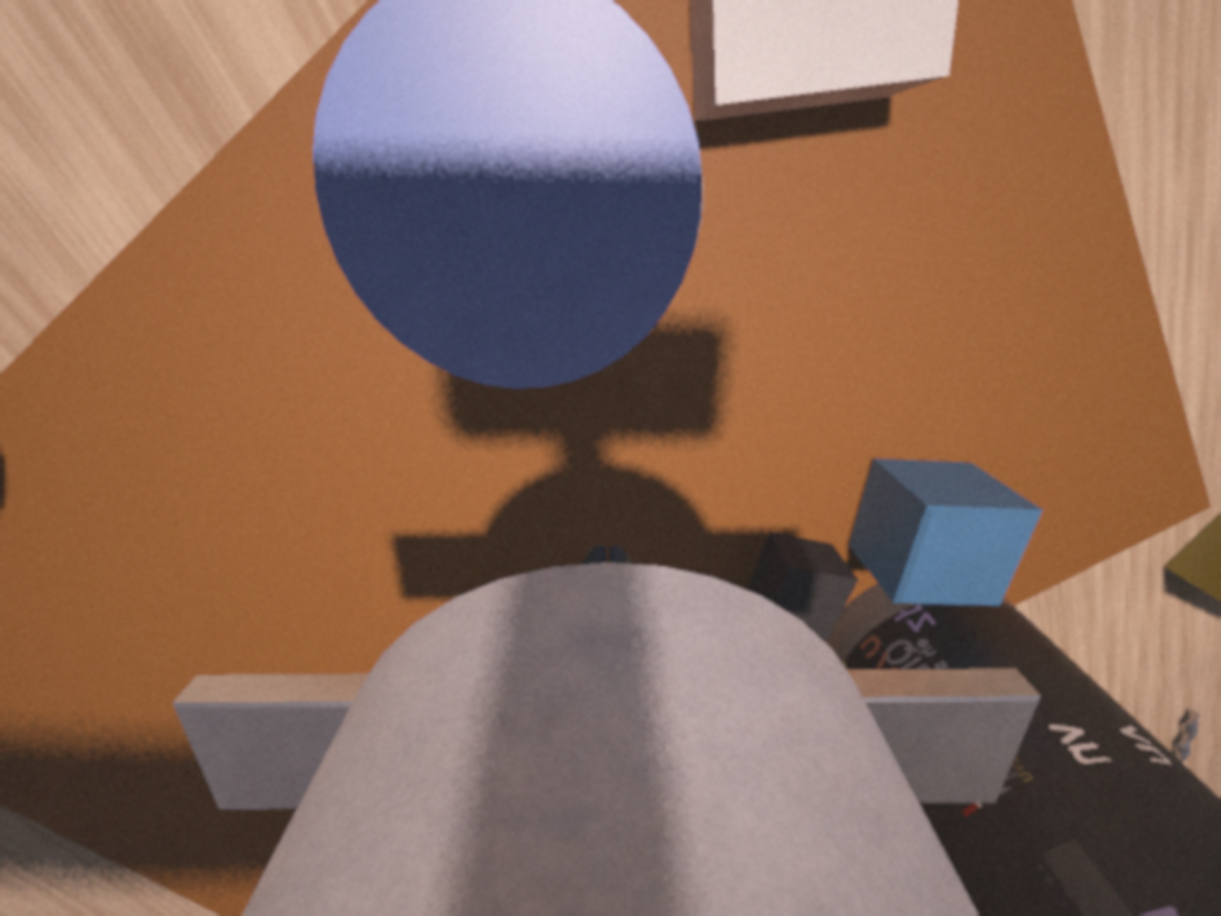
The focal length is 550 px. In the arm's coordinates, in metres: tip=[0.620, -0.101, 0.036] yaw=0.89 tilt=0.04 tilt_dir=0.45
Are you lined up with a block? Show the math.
Block: pixel (804, 581)
Where the gripper would land: (602, 473)
Gap right in the picture ~ 0.060 m
Gap up in the picture ~ -0.028 m
Picture right, in the arm's axes = (cos(yaw), sin(yaw)) = (cos(0.89), sin(0.89)) = (0.629, 0.777)
Picture up, in the arm's axes = (-sin(yaw), cos(yaw)) = (-0.777, 0.629)
Move = gap right * picture right + gap up * picture up = 0.060 * (0.629, 0.777) + (-0.028) * (-0.777, 0.629) = (0.059, 0.029) m
Goal = tip + move = (0.620, -0.101) + (0.059, 0.029) = (0.679, -0.072) m
Length of the move = sqrt(0.059**2 + 0.029**2) = 0.066 m
Lined up (within 0.02 m)? 0.066 >= 0.02, so no
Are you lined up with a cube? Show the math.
Cube: pixel (941, 531)
Where the gripper would land: (602, 473)
Gap right in the picture ~ 0.089 m
Gap up in the picture ~ -0.003 m
Picture right, in the arm's axes = (cos(yaw), sin(yaw)) = (cos(0.89), sin(0.89)) = (0.629, 0.777)
Picture up, in the arm's axes = (-sin(yaw), cos(yaw)) = (-0.777, 0.629)
Move = gap right * picture right + gap up * picture up = 0.089 * (0.629, 0.777) + (-0.003) * (-0.777, 0.629) = (0.058, 0.067) m
Goal = tip + move = (0.620, -0.101) + (0.058, 0.067) = (0.678, -0.034) m
Length of the move = sqrt(0.058**2 + 0.067**2) = 0.089 m
Lined up (within 0.02 m)? 0.089 >= 0.02, so no
